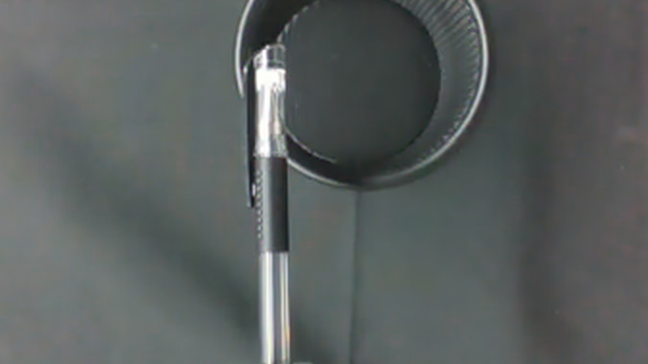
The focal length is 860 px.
Q: Can you tell how far the spot at pixel column 225, row 8 is from the camera? Answer in a sentence.
A: The spot at pixel column 225, row 8 lies at roughly 39.0 cm from the camera.
Q: distance camera the spot at pixel column 290, row 75
Answer in a sentence.
A: The spot at pixel column 290, row 75 appears at a camera distance of 38.8 cm.
Q: how far away is the spot at pixel column 432, row 8 from the spot at pixel column 581, row 106
Answer in a sentence.
A: As the crow flies, the spot at pixel column 581, row 106 to the spot at pixel column 432, row 8 is 9.0 cm.
